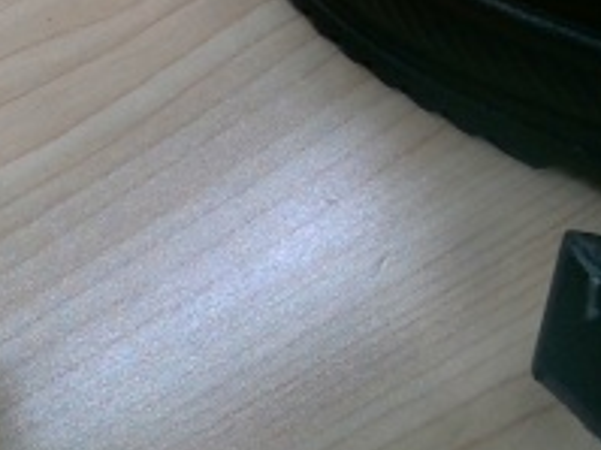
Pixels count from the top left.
**What's the distance from my viewpoint to the spot at 451,327?**
4.8 inches.

**From where this photo was taken, how far away is the spot at 391,161?**
5.4 inches.

**How far does the spot at 86,43 lie from the point of view of this shot?**
5.6 inches.

**From this vantage point, how far off is the spot at 300,445?**
4.3 inches.

**Camera distance of the spot at 249,240?**
4.9 inches.

**What's the range from the camera to the spot at 379,312?**
4.8 inches.

**is the spot at 412,89 closer than 11 inches to the camera**
Yes.

**Please give distance of the spot at 249,240 from the spot at 300,445.**
1.5 inches.

